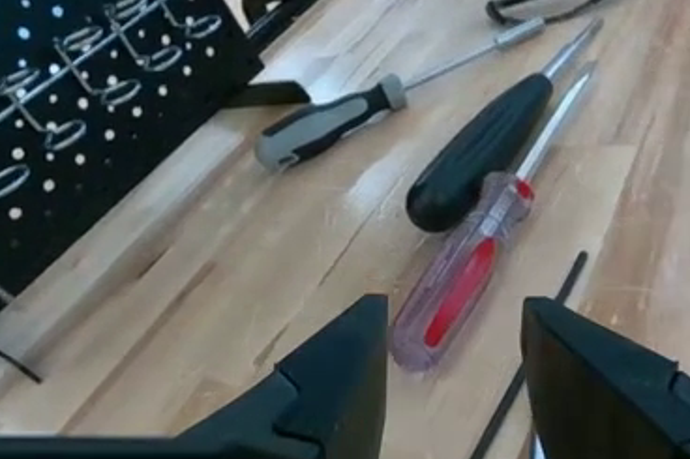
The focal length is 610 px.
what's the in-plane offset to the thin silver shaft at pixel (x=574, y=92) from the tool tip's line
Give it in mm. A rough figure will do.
86mm to the right, then 6mm up.
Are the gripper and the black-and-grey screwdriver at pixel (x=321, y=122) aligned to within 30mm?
Nope.
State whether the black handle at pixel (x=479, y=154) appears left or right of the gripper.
Right.
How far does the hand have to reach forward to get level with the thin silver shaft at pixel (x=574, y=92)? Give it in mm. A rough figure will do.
242mm.
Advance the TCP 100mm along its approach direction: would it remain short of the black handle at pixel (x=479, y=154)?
Yep.
